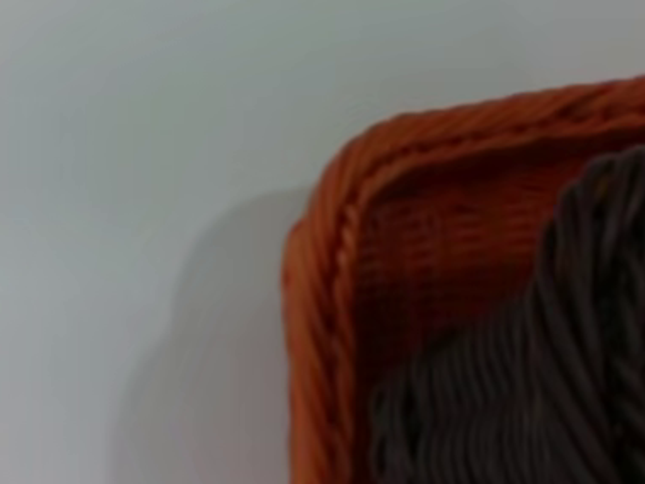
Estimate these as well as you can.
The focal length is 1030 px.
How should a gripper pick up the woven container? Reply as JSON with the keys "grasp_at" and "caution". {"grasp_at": "the thick braided rim, along a straight stretch away from the rounded corner", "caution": "grip gently and keep it level so the dark item inside does not tip out"}
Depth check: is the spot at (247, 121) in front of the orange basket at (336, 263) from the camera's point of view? no
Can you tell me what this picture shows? A slightly blurry close-up shows the corner of an orange woven basket on a pale surface, with a dark, ridged, cord-like item inside it.
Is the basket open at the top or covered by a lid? The basket is open at the top, with no lid in view.
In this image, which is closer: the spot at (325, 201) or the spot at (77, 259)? spot at (325, 201)
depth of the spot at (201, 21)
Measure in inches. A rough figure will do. 13
